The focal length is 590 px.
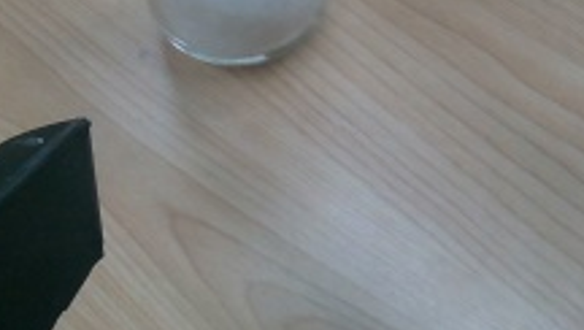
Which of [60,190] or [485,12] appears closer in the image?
[60,190]

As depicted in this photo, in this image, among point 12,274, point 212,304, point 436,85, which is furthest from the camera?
point 436,85

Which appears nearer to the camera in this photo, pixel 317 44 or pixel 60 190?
pixel 60 190

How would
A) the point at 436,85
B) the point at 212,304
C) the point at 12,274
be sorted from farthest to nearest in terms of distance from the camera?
the point at 436,85
the point at 212,304
the point at 12,274

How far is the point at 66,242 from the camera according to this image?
82 millimetres

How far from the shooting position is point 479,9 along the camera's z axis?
0.688 feet

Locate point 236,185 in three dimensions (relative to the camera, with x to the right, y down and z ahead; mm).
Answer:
(-17, 6, 180)

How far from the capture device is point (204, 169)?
182 millimetres

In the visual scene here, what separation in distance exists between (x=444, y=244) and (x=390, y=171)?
0.027 meters

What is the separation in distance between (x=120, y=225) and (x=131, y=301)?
2.2cm

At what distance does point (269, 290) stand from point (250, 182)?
0.033 metres

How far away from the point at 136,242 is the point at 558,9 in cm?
16.8

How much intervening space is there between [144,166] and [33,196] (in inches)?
4.31

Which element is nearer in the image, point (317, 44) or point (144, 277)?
point (144, 277)

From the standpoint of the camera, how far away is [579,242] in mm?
173

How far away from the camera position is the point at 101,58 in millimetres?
199

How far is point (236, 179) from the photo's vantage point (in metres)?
0.181

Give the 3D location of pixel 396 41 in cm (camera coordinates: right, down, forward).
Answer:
(3.7, -4.3, 20.3)

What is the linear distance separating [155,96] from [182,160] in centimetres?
2.6

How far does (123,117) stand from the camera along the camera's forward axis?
0.623 ft

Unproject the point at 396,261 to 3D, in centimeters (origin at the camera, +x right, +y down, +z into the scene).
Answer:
(3.0, 2.7, 17.1)

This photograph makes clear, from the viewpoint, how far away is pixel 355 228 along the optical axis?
175mm

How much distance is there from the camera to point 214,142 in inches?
7.33
